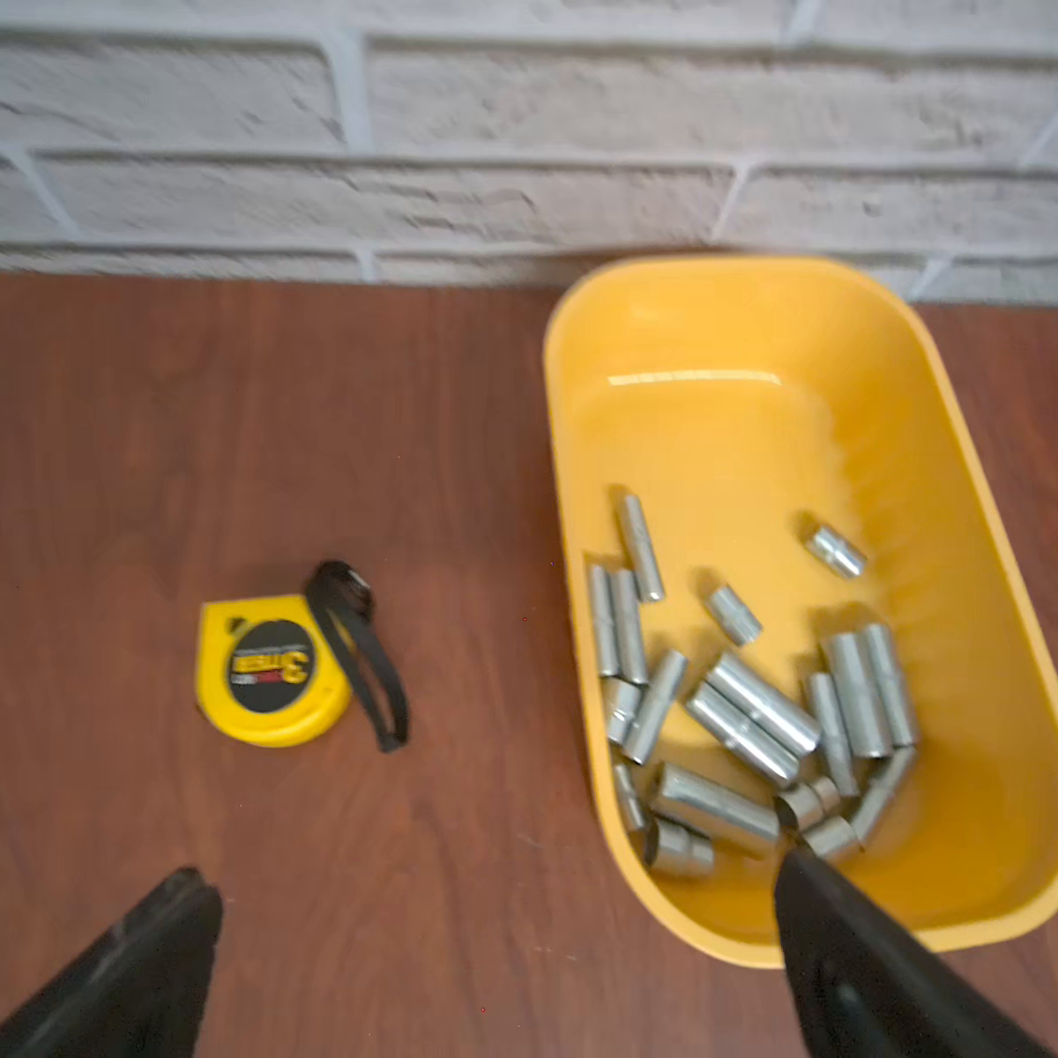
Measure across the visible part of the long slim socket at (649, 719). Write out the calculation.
Actual size ≈ 4.9 cm
Endpoints: (631, 761), (679, 651)
Size in pixels = sqrt((679 - 631)^2 + (761 - 651)^2) = 120 px
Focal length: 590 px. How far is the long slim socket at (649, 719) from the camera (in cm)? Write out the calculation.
Depth = focal length * actual size / size in pixels = 590 * 4.9 / 120 = 24.1 cm
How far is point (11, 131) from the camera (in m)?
0.264
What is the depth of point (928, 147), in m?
0.294
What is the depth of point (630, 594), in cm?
27.3
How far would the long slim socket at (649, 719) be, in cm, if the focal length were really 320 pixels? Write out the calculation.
Depth = focal length * actual size / size in pixels = 320 * 4.9 / 120 = 13.1 cm
